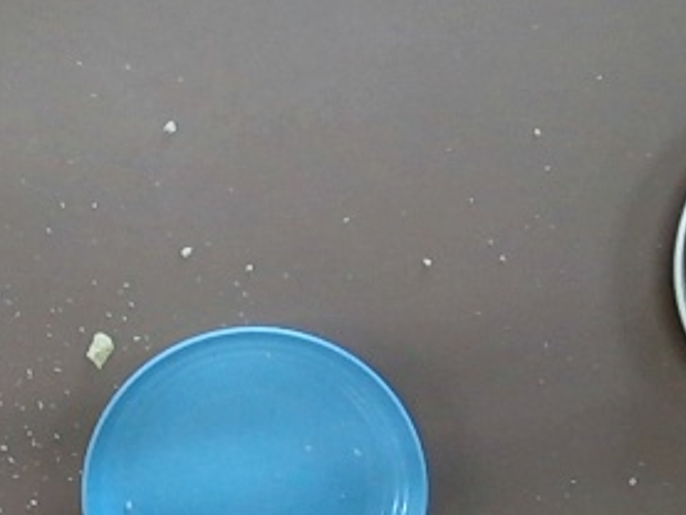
Q1. How far away from the viewer does pixel column 48, row 481 sit? Use centimeters. Answer in a sentence.
A1. The depth of pixel column 48, row 481 is 54.2 cm.

Q2. Can you tell how far pixel column 635, row 209 is from the camera? Use centimeters. Answer in a sentence.
A2. Along the camera's viewing axis, pixel column 635, row 209 is 57.7 cm out.

Q3. How far does the camera sit from pixel column 147, row 385? Use centimeters. Answer in a sentence.
A3. The camera is separated from pixel column 147, row 385 by 52.8 cm.

Q4. Find out if pixel column 419, row 45 is farther than 100 cm from the camera
A4. no

Q5. Roughly how far is pixel column 95, row 149 from pixel column 664, row 6 in the actual scene? Use centimeters. Answer in a sentence.
A5. Pixel column 95, row 149 and pixel column 664, row 6 sit about 31.9 cm from each other.

